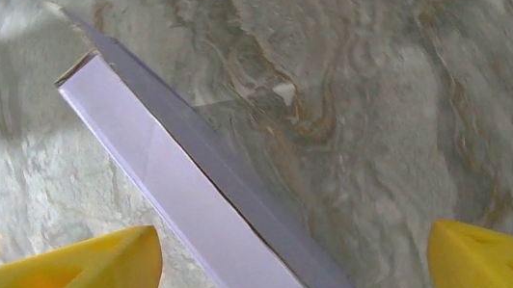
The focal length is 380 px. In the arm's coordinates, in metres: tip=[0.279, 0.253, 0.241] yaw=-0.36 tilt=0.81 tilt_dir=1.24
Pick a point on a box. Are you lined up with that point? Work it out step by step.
Box: pixel (280, 277)
Going straight down, the gripper lands at: (304, 243)
Gap right in the picture ≈ -0.010 m
Gap up in the picture ≈ -0.014 m
Picture right, in the arm's axes = (cos(yaw), sin(yaw)) = (cos(-0.36), sin(-0.36)) = (0.936, -0.352)
Picture up, in the arm's axes = (-sin(yaw), cos(yaw)) = (0.352, 0.936)
Move = gap right * picture right + gap up * picture up = -0.010 * (0.936, -0.352) + (-0.014) * (0.352, 0.936) = (-0.014, -0.010) m
New position = tip + move = (0.279, 0.253) + (-0.014, -0.010) = (0.265, 0.243) m
Distance to move = sqrt((-0.014)^2 + (-0.010)^2) = 0.017 m
Lined up (within 0.02 m)? 0.017 < 0.02, so yes
